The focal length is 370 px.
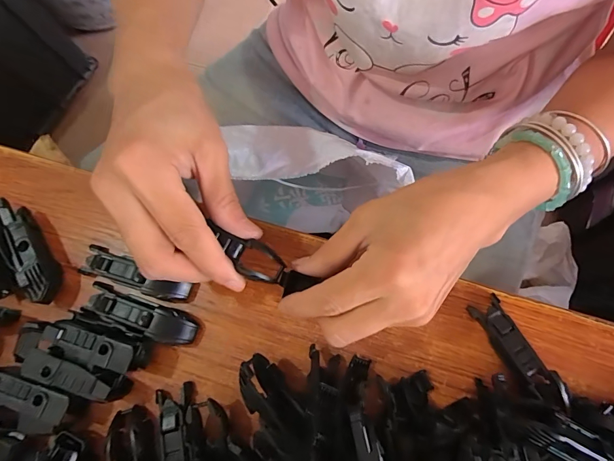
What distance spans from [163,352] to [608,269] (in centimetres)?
62.3

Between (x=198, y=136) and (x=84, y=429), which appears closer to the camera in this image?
(x=198, y=136)

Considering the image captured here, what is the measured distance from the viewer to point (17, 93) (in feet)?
3.026

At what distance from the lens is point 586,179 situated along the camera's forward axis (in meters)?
0.208

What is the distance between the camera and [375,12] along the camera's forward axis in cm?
25.0

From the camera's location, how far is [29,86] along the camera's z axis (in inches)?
37.43

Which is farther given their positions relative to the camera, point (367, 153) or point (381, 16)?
point (367, 153)

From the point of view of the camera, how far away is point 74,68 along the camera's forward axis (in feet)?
3.489

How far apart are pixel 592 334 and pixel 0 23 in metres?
1.133

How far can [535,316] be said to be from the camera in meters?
0.216

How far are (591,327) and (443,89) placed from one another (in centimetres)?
21.0

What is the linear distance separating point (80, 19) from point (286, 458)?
3.821 ft

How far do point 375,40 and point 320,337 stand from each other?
221 mm

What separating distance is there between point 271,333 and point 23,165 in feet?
0.708

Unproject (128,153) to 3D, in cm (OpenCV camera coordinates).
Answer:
(-7.7, -3.4, 17.3)

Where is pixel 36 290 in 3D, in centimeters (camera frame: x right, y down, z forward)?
(-15.8, 3.6, 23.9)

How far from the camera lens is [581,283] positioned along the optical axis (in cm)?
57.3

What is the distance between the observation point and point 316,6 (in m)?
0.327

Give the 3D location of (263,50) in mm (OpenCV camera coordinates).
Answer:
(-45, -203, 423)

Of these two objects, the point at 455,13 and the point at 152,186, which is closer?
the point at 152,186

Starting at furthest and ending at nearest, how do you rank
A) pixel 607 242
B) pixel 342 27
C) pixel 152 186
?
pixel 607 242
pixel 342 27
pixel 152 186

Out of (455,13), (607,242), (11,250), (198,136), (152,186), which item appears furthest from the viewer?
(607,242)

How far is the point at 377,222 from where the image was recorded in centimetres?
18.9
